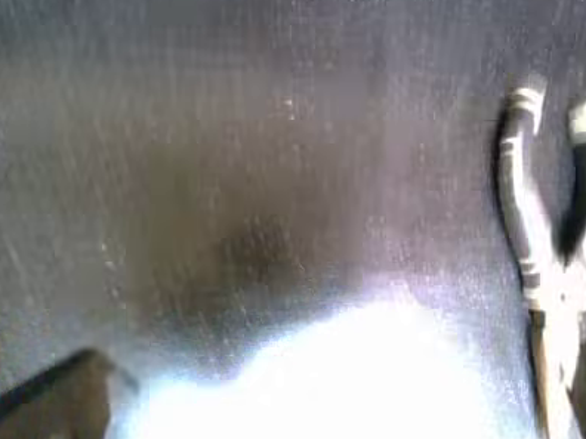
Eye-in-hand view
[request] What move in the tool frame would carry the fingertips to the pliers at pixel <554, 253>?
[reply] right by 4.1 inches, then down by 2.2 inches, then forward by 5.4 inches
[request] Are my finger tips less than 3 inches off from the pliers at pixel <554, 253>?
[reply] no
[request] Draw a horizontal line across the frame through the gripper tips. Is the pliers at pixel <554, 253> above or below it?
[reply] above
